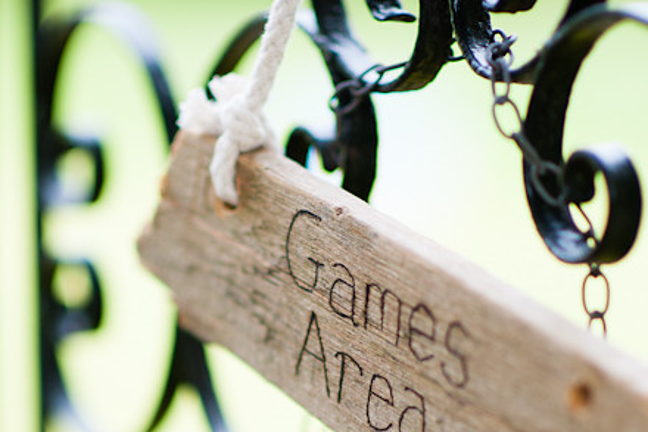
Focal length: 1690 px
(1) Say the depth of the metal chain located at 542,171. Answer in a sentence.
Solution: Measured from the camera, the metal chain located at 542,171 is 692 mm away.
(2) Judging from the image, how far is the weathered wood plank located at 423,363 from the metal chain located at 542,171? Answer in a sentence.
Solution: The Euclidean distance from the weathered wood plank located at 423,363 to the metal chain located at 542,171 measures 101 mm.
